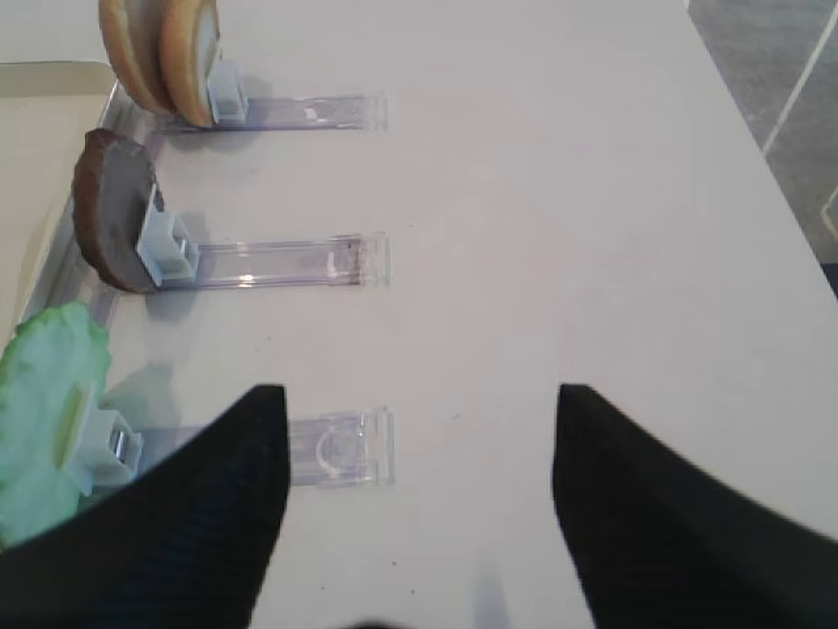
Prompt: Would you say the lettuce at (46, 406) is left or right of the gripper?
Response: left

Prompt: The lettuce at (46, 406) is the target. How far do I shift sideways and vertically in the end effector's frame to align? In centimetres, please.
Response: left by 16 / down by 7

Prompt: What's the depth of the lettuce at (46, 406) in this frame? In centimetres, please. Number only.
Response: 27

